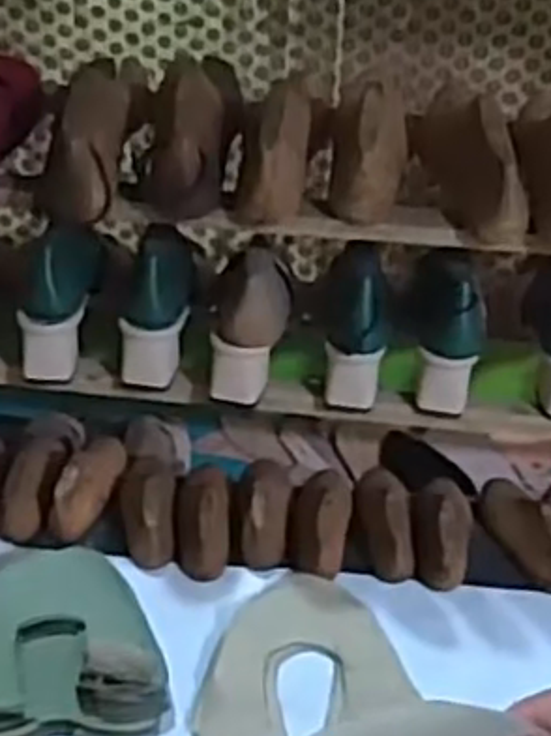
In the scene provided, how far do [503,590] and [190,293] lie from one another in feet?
1.342

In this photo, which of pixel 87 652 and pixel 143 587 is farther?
pixel 143 587

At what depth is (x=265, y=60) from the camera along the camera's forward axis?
1.232 meters

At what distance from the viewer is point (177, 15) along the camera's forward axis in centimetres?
122.3

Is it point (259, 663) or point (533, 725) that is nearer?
point (533, 725)

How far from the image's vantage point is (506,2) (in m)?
1.174

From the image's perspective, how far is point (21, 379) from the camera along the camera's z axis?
3.552ft

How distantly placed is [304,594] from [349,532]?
9.2 cm

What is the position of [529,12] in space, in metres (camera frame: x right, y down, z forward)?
(0.265, -0.372, 1.177)

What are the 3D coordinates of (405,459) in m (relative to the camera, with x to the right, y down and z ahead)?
(0.154, 0.109, 1.350)

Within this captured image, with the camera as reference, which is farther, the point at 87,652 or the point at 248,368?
the point at 248,368

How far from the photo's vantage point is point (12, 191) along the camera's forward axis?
958 mm

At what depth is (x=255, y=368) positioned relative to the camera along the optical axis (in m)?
1.037

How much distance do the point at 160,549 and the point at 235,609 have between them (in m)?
0.088

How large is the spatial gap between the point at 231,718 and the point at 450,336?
0.377 m

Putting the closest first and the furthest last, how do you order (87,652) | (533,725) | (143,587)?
(533,725), (87,652), (143,587)

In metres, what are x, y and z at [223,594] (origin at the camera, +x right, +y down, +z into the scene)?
(-0.045, 0.199, 1.008)

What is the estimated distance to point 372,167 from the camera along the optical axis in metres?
0.909

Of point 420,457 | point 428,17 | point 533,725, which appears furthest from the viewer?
point 420,457

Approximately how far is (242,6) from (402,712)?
927 millimetres

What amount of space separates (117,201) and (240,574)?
1.143 feet

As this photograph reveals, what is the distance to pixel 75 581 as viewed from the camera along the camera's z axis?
0.960 m

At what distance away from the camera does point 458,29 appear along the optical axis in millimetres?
1197
